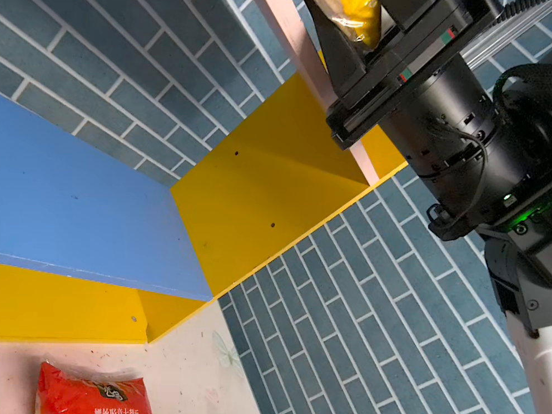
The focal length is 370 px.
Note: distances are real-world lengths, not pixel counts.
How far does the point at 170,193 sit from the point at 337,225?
40.9 cm

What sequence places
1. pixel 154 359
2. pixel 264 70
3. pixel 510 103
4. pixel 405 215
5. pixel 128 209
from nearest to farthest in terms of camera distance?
1. pixel 510 103
2. pixel 128 209
3. pixel 154 359
4. pixel 264 70
5. pixel 405 215

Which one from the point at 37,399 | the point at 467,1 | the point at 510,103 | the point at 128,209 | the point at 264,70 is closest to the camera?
the point at 467,1

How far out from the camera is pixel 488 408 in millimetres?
649

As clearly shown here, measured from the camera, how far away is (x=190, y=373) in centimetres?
61.4

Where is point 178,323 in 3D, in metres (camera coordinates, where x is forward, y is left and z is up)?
(0.554, 0.155, -0.171)

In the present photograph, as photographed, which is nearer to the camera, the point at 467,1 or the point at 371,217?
the point at 467,1

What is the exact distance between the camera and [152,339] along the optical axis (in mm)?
562

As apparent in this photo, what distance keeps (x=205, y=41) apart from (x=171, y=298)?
1.165 ft

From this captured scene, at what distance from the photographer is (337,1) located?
0.221 metres

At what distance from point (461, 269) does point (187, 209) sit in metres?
0.514

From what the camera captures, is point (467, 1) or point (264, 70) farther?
point (264, 70)

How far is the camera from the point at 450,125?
24.7cm

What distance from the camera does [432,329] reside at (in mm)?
726

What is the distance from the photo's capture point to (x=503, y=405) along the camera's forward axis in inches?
25.31

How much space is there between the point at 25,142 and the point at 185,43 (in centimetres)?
26.6

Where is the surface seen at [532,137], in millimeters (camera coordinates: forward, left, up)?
(262, -149, 34)

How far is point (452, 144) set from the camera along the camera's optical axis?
252mm

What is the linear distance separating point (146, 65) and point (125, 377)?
16.30 inches

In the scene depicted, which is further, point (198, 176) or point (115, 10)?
point (198, 176)

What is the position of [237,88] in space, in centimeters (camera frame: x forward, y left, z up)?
(65.3, 7.0, 17.3)

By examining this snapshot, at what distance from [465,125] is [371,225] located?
60.7 cm

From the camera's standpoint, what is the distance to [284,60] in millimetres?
662
